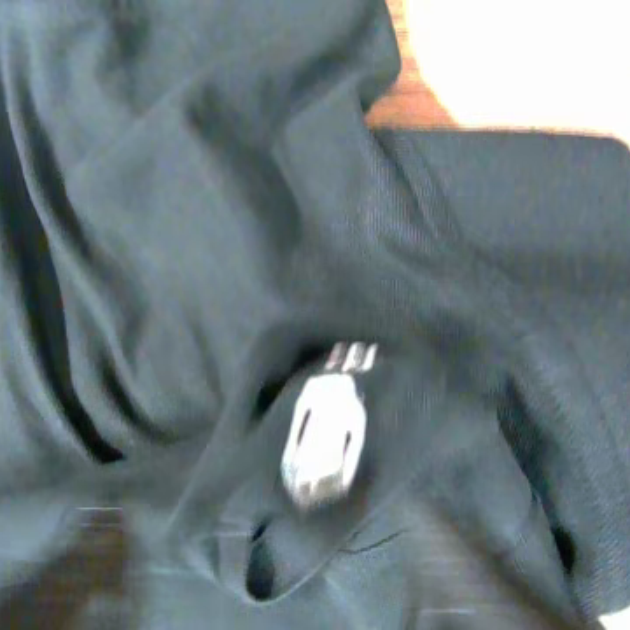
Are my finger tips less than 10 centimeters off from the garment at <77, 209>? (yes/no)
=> No
